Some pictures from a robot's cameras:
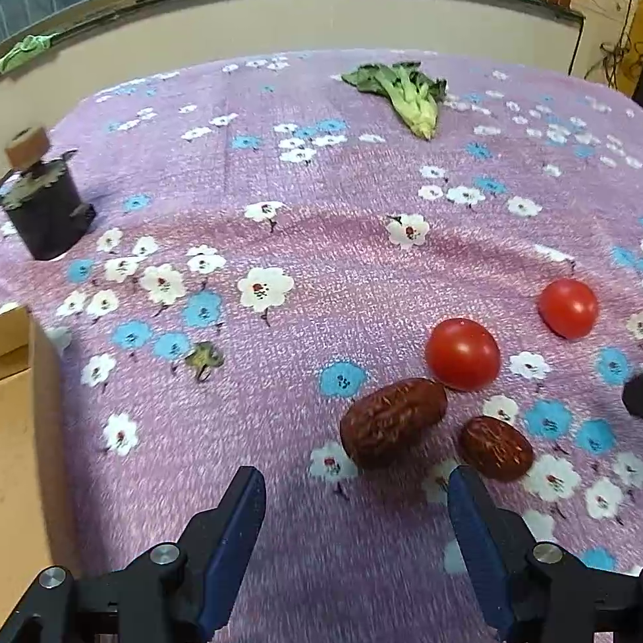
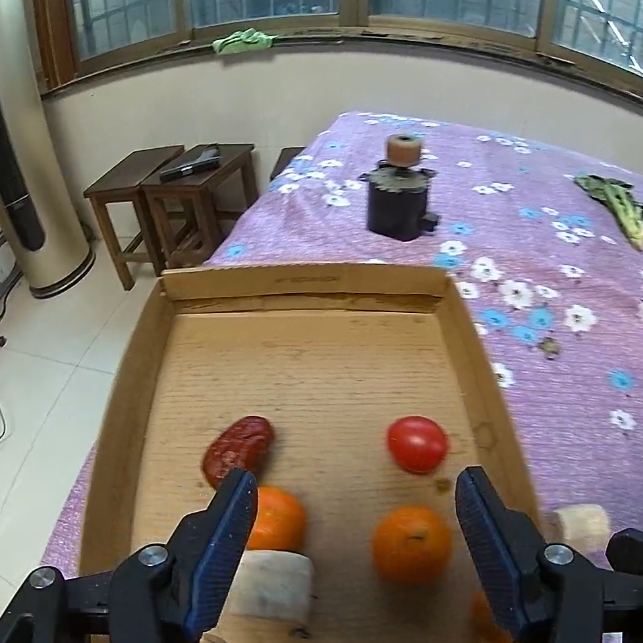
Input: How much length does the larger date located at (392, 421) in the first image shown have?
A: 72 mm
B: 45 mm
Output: B
